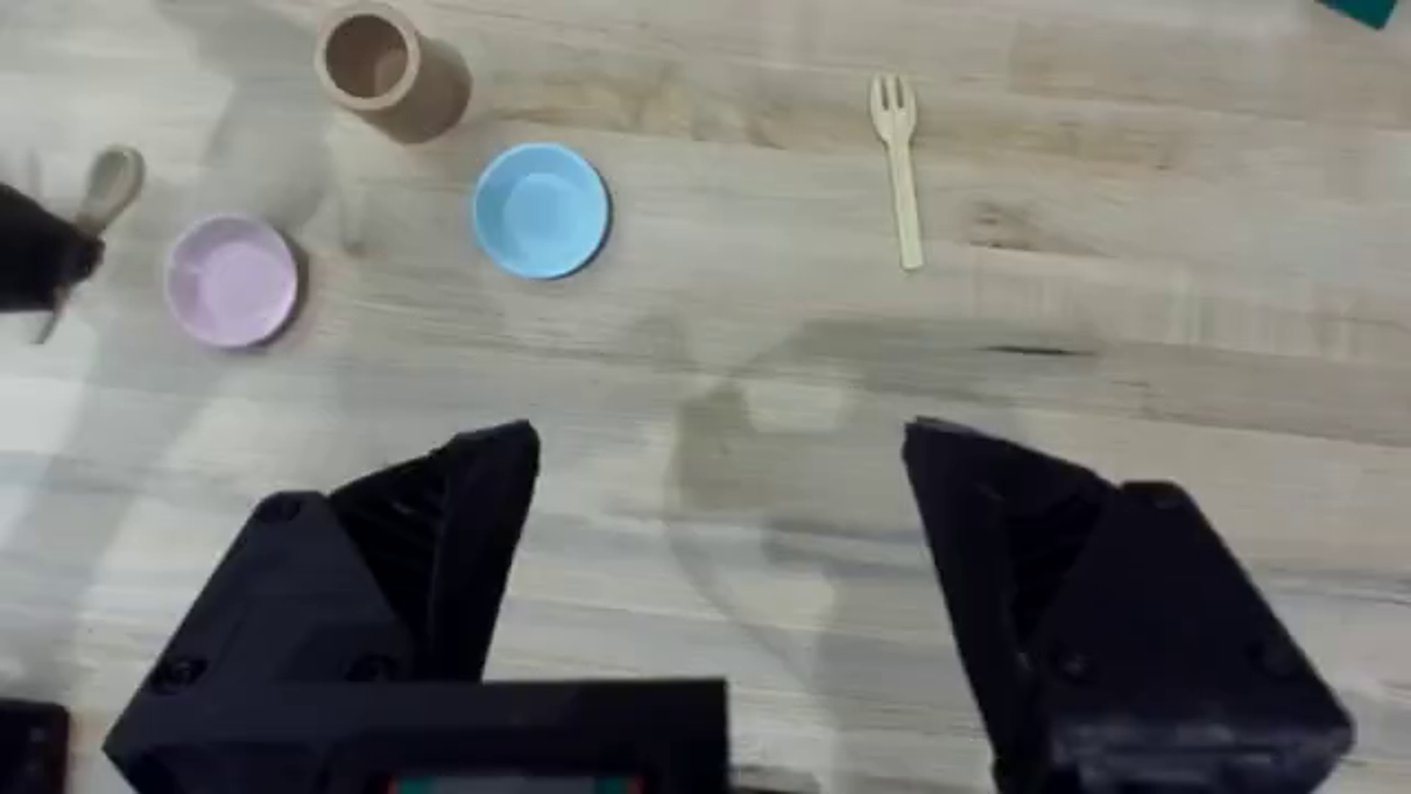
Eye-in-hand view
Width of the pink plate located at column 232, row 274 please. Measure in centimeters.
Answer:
8 cm.
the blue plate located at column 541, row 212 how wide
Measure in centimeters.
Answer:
8 cm.
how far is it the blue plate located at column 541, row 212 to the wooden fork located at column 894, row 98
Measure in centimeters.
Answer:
22 cm.
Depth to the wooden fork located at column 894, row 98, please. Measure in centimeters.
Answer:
48 cm.
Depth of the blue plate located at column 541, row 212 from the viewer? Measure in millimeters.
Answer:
477 mm.
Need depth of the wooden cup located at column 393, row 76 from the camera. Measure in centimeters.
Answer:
46 cm.
